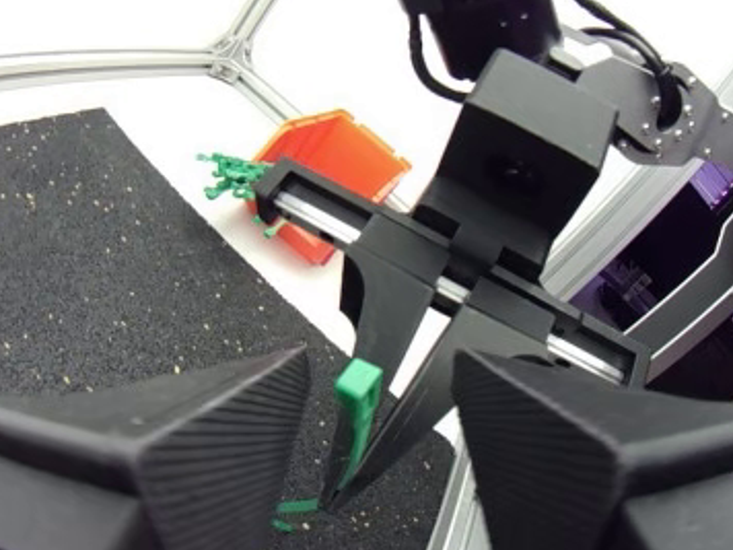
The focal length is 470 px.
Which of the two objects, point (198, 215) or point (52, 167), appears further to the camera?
point (198, 215)

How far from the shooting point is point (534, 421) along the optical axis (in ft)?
0.21

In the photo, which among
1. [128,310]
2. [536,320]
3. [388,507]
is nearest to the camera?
[536,320]

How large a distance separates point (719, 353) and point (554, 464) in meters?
1.54

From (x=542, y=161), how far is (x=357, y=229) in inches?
3.00

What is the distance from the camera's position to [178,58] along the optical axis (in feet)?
2.22

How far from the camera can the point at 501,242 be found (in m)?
0.15

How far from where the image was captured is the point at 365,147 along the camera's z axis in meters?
0.68

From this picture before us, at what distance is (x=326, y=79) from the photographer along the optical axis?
0.79m

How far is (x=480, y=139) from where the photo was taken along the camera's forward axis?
0.13m

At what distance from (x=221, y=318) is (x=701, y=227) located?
2.25 metres

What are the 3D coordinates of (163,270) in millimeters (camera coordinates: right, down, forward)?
(-189, -1, 408)

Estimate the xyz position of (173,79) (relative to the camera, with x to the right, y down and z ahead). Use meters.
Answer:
(-0.330, -0.324, 0.693)

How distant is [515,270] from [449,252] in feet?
0.08

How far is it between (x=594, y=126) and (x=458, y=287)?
71 mm

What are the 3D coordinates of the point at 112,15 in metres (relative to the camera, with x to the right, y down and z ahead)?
(-0.372, -0.362, 0.523)

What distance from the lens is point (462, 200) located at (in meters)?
0.15

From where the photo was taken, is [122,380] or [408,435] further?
[122,380]

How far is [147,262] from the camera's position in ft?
1.31

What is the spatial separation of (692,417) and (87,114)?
606mm

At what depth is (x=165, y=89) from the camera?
65.1cm

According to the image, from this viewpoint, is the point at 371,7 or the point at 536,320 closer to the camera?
the point at 536,320

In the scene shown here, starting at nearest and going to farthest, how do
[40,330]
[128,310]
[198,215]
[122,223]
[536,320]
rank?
1. [536,320]
2. [40,330]
3. [128,310]
4. [122,223]
5. [198,215]
